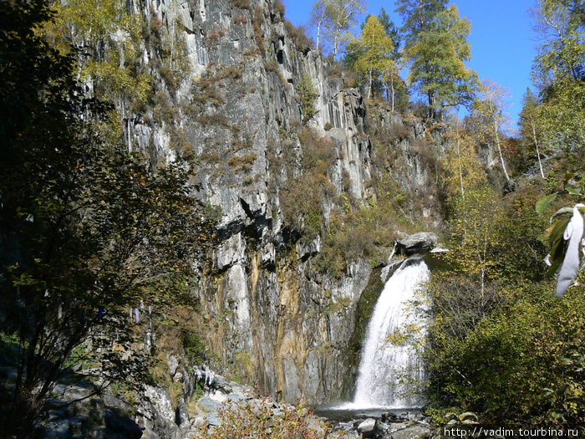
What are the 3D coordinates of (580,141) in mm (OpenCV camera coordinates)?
(11271, -3043, 14695)

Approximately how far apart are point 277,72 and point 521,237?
16801mm

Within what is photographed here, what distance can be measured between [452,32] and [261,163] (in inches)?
957

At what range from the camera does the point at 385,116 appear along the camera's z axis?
103ft

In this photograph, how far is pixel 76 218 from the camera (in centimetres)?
557

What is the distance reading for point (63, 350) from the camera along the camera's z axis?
195 inches

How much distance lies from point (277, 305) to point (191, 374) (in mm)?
7882

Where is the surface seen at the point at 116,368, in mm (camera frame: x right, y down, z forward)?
(-2354, 1991, 5023)

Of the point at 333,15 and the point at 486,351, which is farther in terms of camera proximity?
the point at 333,15

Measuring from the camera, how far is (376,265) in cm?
2156

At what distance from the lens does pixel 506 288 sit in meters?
12.6

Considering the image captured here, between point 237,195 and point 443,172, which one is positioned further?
point 443,172

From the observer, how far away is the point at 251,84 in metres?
21.0

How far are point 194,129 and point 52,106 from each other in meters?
14.8

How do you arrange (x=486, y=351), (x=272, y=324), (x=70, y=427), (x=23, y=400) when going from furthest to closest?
(x=272, y=324)
(x=486, y=351)
(x=70, y=427)
(x=23, y=400)

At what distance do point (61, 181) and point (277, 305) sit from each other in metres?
15.5

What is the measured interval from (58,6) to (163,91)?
6.70 m

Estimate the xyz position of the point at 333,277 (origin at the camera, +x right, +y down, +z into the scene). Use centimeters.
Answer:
(232, 331, 2152)

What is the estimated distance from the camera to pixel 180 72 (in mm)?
20578

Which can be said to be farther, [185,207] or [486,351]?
[486,351]

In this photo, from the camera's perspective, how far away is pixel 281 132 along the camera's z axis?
74.1 feet

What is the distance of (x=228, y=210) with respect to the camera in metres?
17.1

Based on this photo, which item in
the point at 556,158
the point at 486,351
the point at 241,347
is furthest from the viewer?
the point at 556,158
